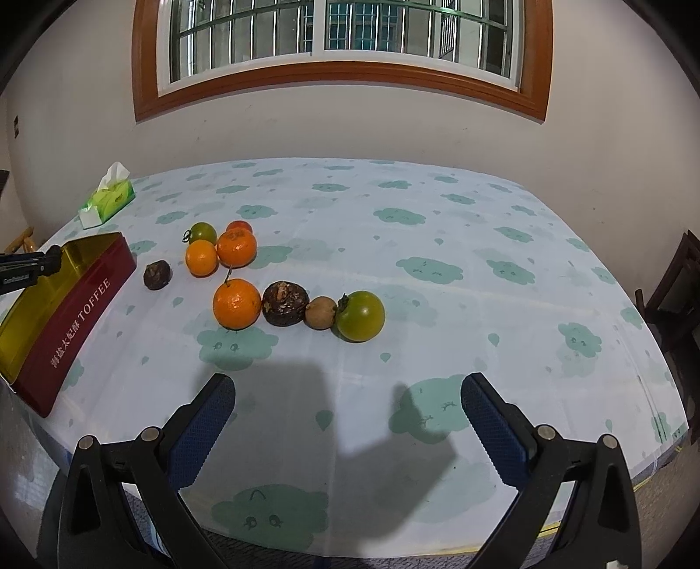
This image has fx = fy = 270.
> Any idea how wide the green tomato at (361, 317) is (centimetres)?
Somewhere near 3.5cm.
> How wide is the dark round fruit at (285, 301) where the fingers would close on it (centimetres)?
3.6cm, roughly.
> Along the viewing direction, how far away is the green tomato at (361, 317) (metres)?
I'd estimate 0.183m.
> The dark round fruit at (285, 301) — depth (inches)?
7.9in.
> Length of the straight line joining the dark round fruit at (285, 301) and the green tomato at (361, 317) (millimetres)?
Roughly 60mm.
